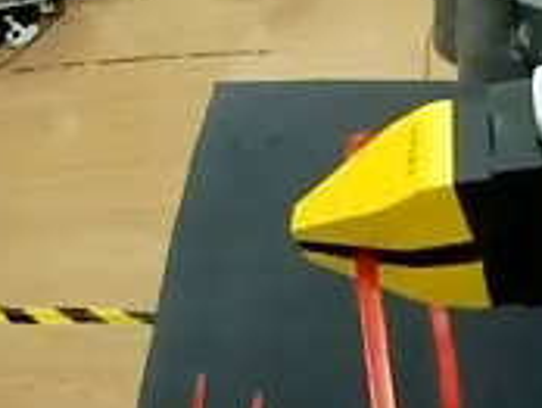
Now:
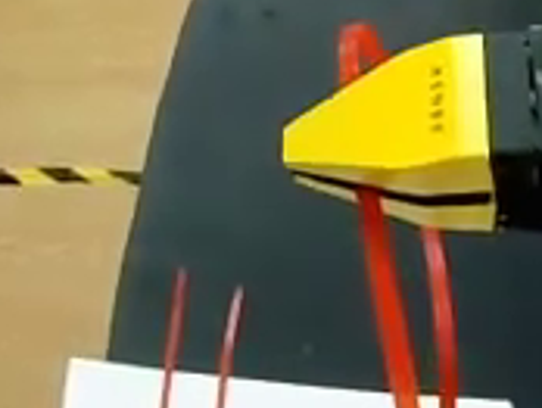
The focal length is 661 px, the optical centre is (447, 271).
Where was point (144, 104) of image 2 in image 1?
[157, 242]
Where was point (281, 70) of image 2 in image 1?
[290, 191]
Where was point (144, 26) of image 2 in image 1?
[154, 169]
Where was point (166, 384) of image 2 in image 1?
out of view
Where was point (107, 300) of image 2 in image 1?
out of view
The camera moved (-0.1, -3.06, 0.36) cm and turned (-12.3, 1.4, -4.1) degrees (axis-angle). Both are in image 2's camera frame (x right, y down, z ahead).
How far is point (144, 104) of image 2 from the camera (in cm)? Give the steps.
Same point in image 1: (157, 242)
Lens distortion: too large to triangulate
Estimated depth ≈ 140.9 cm
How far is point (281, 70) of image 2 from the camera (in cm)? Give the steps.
Same point in image 1: (290, 191)
Lens distortion: too large to triangulate
Estimated depth ≈ 58.0 cm
